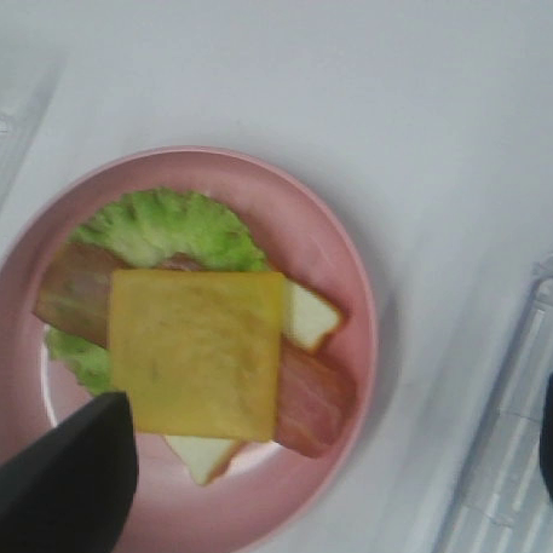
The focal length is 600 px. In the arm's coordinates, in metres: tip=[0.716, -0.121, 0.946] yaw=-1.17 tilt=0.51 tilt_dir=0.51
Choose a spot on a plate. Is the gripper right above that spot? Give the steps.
Plate: at (183, 523)
Where the gripper would land: (339, 385)
Offset right in the picture ≈ -0.078 m
Offset up in the picture ≈ -0.068 m
Picture right, in the arm's axes = (cos(yaw), sin(yaw)) = (cos(-1.17), sin(-1.17)) = (0.390, -0.921)
Picture up, in the arm's axes = (-sin(yaw), cos(yaw)) = (0.921, 0.390)
Move = offset right · picture right + offset up · picture up = -0.078 · (0.390, -0.921) + (-0.068) · (0.921, 0.390) = (-0.093, 0.045) m
Target = tip + move = (0.716, -0.121) + (-0.093, 0.045) = (0.623, -0.076) m
Length of the move = √((-0.093)² + 0.045²) = 0.103 m
Lined up (within 0.02 m)? 0.103 ≥ 0.02, so no
